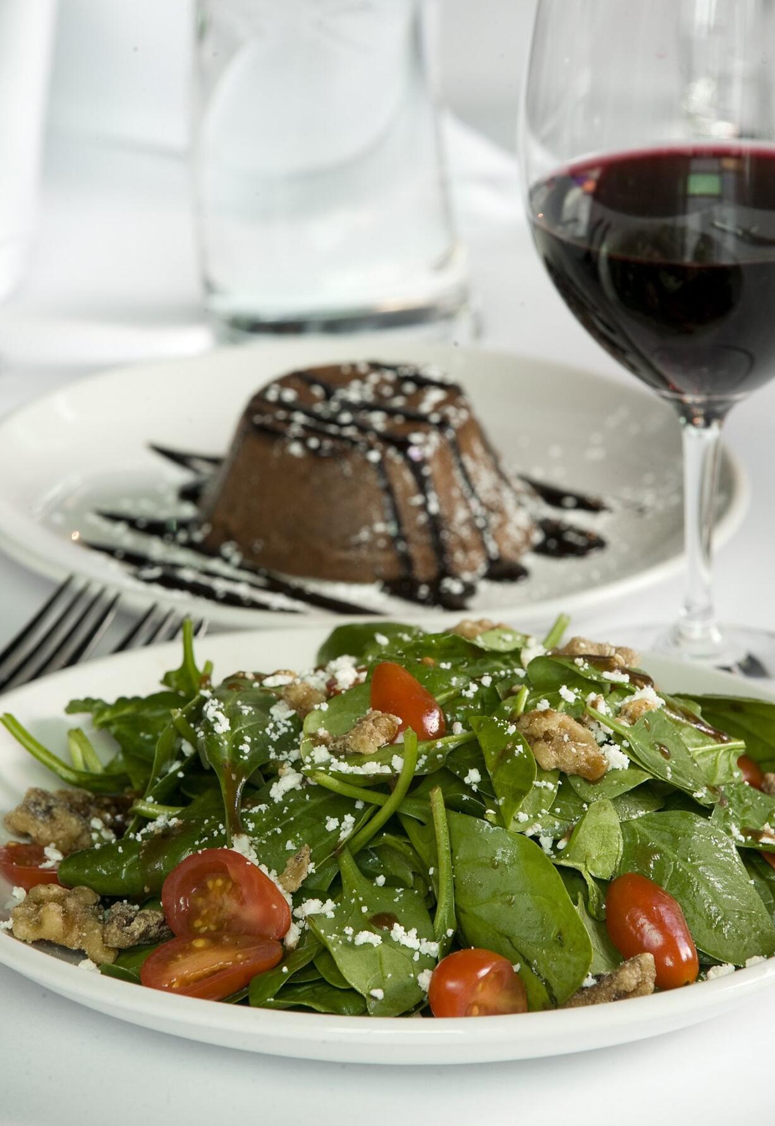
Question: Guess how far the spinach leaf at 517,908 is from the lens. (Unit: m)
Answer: 0.413 m

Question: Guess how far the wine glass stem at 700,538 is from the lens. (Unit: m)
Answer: 0.563 m

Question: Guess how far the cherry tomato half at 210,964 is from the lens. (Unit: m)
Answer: 0.407 m

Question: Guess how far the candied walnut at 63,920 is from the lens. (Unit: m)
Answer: 0.421 m

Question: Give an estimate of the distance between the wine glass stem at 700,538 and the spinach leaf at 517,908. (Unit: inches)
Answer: 6.9 in

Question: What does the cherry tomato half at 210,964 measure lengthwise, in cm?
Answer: 2.6 cm

